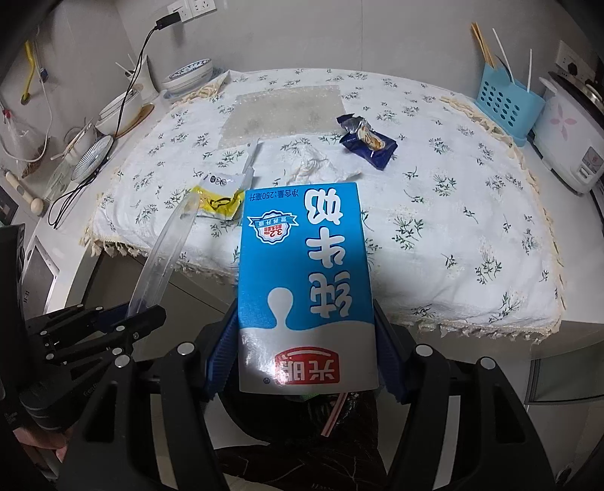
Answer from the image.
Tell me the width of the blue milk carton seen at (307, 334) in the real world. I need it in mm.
62
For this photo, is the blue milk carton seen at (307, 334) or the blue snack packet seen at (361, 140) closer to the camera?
blue milk carton
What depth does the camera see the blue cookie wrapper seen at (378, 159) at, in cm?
28.4
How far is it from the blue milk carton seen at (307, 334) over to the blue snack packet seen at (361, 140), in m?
0.260
